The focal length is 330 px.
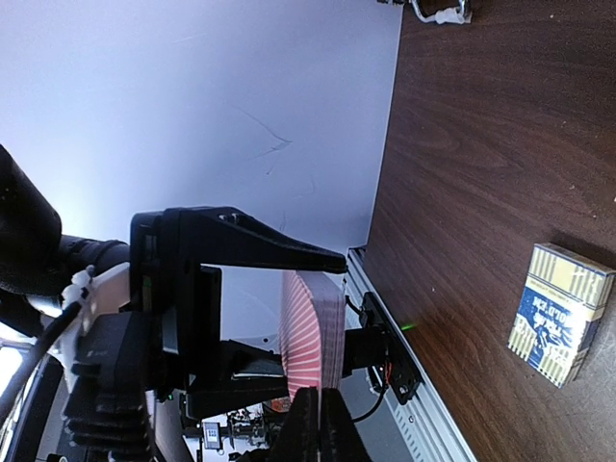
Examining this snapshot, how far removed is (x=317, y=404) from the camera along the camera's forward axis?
85mm

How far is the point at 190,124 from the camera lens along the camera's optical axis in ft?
1.565

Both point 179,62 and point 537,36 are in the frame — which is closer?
point 537,36

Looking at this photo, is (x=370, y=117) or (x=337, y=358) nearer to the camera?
(x=337, y=358)

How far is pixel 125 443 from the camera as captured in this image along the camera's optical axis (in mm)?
64

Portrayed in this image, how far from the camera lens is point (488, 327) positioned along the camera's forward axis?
0.903ft

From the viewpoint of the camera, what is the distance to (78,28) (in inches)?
13.84

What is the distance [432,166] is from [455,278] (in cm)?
13.5

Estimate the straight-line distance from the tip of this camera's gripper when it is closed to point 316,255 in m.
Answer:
0.073

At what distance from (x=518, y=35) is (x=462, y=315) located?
28.4cm

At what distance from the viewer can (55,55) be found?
1.180 feet

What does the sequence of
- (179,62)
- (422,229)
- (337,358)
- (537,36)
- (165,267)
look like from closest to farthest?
(337,358)
(165,267)
(537,36)
(422,229)
(179,62)

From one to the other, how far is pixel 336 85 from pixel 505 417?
1.633 ft

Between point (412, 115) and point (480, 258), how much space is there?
0.706 ft

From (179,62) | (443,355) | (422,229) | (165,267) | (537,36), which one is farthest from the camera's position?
(179,62)

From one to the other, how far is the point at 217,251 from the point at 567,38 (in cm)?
28.4

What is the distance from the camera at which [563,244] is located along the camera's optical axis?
196 mm

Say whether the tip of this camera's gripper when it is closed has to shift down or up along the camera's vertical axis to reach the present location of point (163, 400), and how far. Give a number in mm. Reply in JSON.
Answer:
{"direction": "down", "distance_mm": 39}

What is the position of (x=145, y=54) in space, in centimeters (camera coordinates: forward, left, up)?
(40.6, 25.5, 26.6)

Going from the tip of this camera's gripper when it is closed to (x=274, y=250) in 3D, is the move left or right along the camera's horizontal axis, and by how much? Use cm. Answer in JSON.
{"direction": "left", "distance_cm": 1.9}

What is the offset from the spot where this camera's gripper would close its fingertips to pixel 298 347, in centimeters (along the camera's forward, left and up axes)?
(4.2, 0.8, 0.3)

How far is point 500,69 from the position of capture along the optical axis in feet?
0.802

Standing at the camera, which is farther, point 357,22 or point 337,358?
point 357,22

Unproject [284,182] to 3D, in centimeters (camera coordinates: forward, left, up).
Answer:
(55.6, 4.9, 7.9)

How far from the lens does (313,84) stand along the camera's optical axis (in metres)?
0.481

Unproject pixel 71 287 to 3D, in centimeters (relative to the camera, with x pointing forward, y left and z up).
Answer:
(9.2, 8.5, -2.1)

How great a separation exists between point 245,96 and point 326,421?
48.6cm
